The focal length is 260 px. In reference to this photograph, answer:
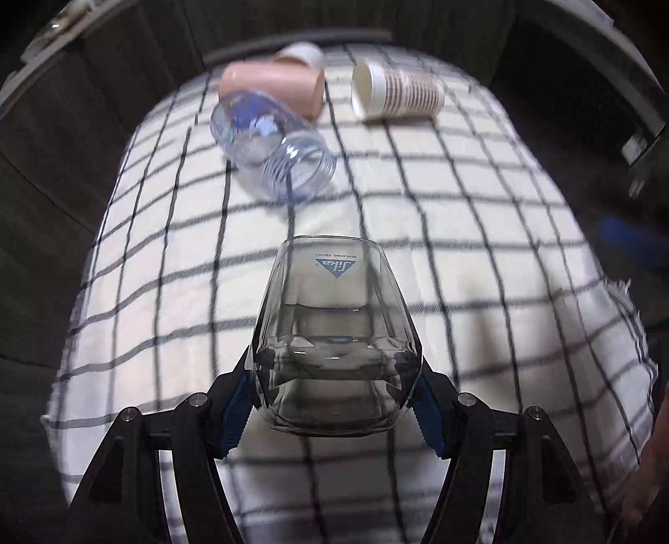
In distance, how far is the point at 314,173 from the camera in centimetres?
17.5

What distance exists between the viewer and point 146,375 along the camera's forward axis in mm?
160

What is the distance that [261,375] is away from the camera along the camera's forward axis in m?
0.077

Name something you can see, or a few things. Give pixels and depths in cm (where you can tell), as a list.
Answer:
- brown-patterned paper cup (398,95): 19.8 cm
- clear blue plastic jar (272,145)
- checked cloth (480,260): 18.7 cm
- white cup (302,52)
- pink cup (276,87): 19.6 cm
- clear glass cup (334,342)

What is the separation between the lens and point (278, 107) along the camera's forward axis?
163mm

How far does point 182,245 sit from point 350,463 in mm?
218

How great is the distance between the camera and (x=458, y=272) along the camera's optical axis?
0.602 feet

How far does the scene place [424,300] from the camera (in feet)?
0.579

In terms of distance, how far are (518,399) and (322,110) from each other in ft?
1.146

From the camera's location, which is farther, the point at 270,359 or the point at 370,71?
the point at 370,71

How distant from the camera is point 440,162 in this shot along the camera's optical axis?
0.221m

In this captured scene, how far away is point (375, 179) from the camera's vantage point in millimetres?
213

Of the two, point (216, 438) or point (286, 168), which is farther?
point (286, 168)

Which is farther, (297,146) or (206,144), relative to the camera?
(206,144)

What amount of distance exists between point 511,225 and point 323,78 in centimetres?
24.6

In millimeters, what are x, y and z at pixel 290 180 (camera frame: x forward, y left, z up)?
(165, 28, 71)

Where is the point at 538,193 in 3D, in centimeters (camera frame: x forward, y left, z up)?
(21.0, -23.8, 10.4)

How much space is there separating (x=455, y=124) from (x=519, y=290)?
0.211 meters
